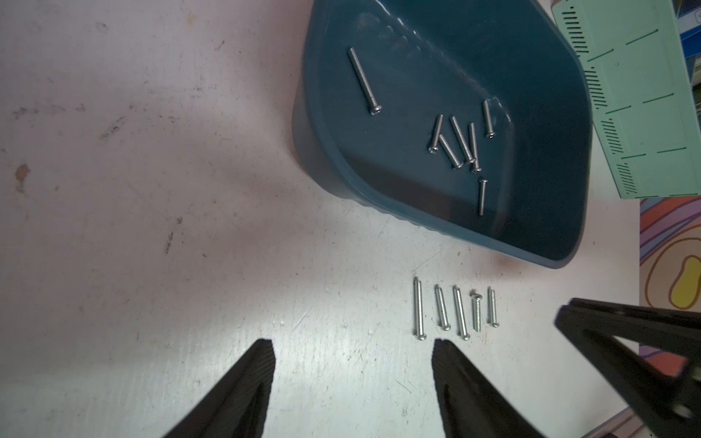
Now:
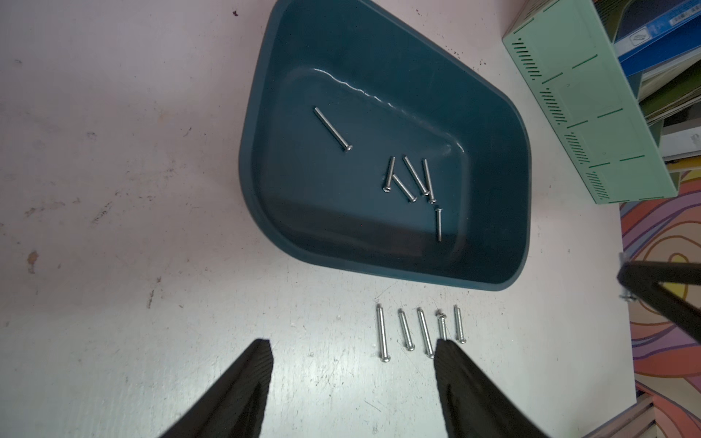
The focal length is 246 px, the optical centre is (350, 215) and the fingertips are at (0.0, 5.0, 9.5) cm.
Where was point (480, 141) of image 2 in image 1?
[530, 109]
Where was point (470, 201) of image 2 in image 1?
[512, 176]
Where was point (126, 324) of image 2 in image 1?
[138, 270]
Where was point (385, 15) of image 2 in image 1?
out of view
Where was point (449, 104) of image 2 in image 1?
[508, 60]
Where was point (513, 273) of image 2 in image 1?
[569, 251]
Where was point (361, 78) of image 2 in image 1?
[414, 14]
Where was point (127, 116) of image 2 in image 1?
[147, 12]
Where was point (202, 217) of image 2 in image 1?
[233, 152]
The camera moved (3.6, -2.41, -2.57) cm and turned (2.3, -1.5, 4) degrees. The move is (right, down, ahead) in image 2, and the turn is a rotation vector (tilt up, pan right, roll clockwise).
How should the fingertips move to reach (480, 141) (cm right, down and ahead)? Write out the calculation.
In image 1: (530, 109)
Lens distortion: small
Corrected for the turn = (530, 109) rotated by (-2.3, 1.5, -4) degrees = (529, 106)
Disparity in x = 529 - 480 = 49 px
Pixels from centre = 529 - 350 = 179 px
Depth = (focal length · move right - pixels from centre · move ahead) / disparity = (246 · 3.6 - 179 · (-2.57)) / 49 = (885.6 - (-460.03)) / 49 = 1345.63 / 49 = 27.5 cm
Right of the camera ≈ 14.5 cm
Down from the camera ≈ -7.8 cm
Offset = (right, down, depth) - fingertips = (14.5, -7.8, 27.5) - (0.0, 5.0, 9.5) = (14.5, -12.8, 18.0) cm
Between the fingers? no
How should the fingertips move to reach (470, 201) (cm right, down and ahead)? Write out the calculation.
In image 1: (512, 176)
Lens distortion: small
Corrected for the turn = (512, 176) rotated by (-2.3, 1.5, -4) degrees = (517, 174)
Disparity in x = 517 - 470 = 47 px
Pixels from centre = 517 - 350 = 167 px
Depth = (focal length · move right - pixels from centre · move ahead) / disparity = (246 · 3.6 - 167 · (-2.57)) / 47 = (885.6 - (-429.19)) / 47 = 1314.79 / 47 = 28.0 cm
Right of the camera = (x - centre x) · depth / focal length = (470 - 350) · 28.0 / 246 = 13.7 cm
Down from the camera = (y - centre y) · depth / focal length = (201 - 215) · 28.0 / 246 = -1.6 cm
Offset = (right, down, depth) - fingertips = (13.7, -1.6, 28.0) - (0.0, 5.0, 9.5) = (13.7, -6.6, 18.5) cm
Between the fingers? no
